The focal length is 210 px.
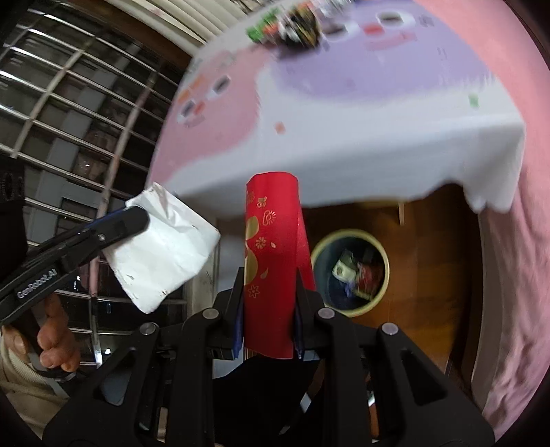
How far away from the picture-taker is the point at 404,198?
248 mm

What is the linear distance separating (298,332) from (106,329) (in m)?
0.764

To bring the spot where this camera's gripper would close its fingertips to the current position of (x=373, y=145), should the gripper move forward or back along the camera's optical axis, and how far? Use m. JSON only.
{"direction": "forward", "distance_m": 0.039}

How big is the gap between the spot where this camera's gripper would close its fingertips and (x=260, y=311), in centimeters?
4.5

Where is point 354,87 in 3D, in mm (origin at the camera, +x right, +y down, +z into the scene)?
(90, -136, 182)

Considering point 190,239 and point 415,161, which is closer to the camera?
point 190,239

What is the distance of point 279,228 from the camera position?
3.86 inches

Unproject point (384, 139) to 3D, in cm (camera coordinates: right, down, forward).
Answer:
(10.2, -6.8, 15.9)

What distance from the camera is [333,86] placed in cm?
19.7

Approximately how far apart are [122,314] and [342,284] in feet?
2.571

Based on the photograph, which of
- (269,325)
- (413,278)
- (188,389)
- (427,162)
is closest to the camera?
(188,389)

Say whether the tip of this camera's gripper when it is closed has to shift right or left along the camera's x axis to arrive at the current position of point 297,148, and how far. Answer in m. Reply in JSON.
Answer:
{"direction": "right", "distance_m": 0.027}

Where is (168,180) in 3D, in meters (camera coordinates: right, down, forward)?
(-0.182, -0.064, 0.349)

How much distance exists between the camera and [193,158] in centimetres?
31.7

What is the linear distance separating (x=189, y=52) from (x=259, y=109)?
817mm

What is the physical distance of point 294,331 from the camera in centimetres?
8.0

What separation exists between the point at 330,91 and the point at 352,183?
0.357 ft

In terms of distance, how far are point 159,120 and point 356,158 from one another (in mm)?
850

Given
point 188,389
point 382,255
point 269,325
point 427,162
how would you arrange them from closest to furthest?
1. point 188,389
2. point 269,325
3. point 427,162
4. point 382,255

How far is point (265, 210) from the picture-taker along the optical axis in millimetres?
102

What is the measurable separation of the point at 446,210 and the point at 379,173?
65.6 centimetres

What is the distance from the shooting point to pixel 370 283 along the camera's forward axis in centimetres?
61.4

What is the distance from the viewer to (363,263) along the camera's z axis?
0.659 m

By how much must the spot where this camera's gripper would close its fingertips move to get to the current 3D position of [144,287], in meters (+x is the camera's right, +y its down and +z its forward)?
(-0.094, 0.017, 0.002)

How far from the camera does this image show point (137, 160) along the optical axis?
664 mm

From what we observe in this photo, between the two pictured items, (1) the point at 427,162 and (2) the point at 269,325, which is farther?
(1) the point at 427,162

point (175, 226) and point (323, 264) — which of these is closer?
point (175, 226)
